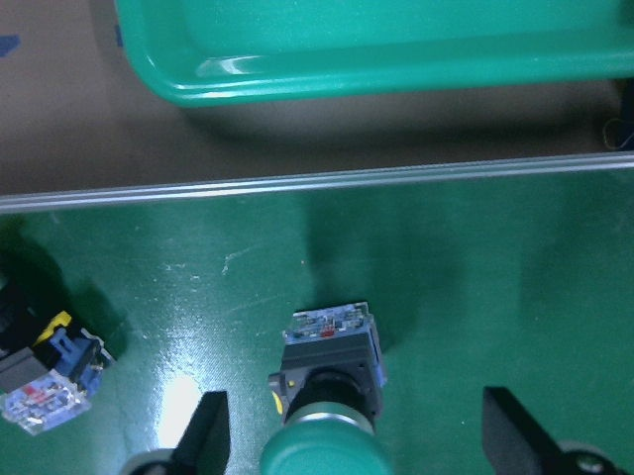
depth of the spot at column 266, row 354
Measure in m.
about 0.202 m
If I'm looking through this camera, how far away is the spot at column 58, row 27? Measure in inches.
about 8.9 in
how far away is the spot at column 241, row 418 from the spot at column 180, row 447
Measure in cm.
about 10.4 cm
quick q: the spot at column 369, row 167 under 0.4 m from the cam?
yes
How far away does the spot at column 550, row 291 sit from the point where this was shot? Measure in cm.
about 18.3 cm
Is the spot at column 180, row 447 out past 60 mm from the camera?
yes
